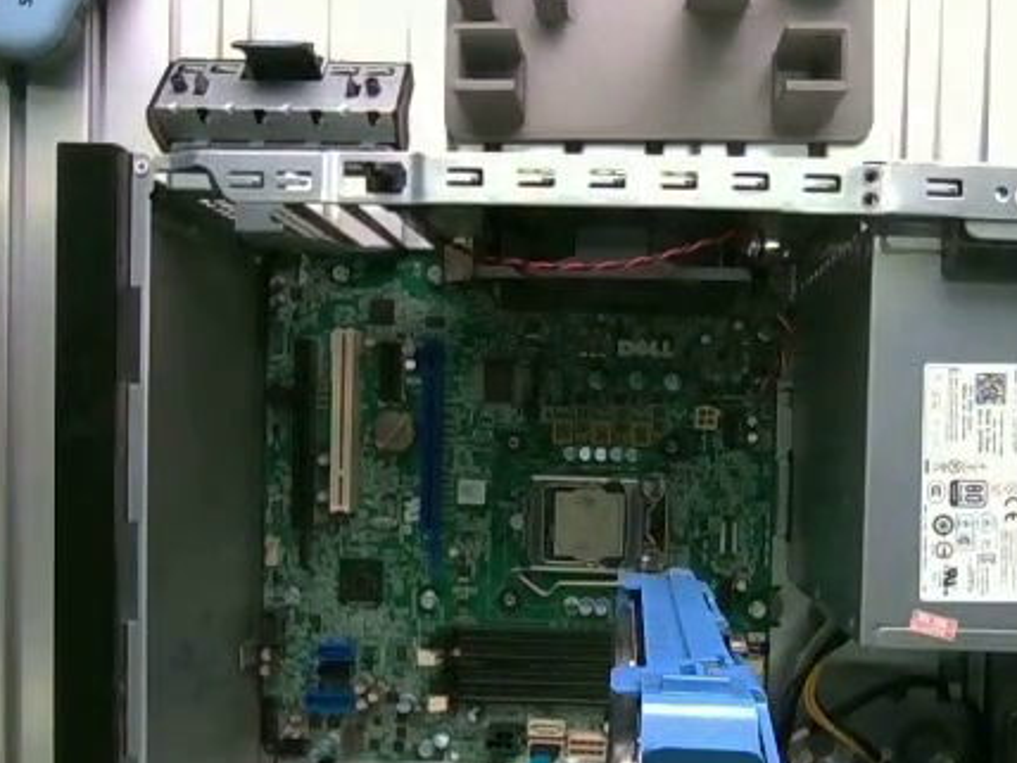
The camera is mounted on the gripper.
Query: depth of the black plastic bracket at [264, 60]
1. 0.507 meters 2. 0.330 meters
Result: 2
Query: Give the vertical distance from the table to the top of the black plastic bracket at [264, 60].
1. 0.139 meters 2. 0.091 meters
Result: 1
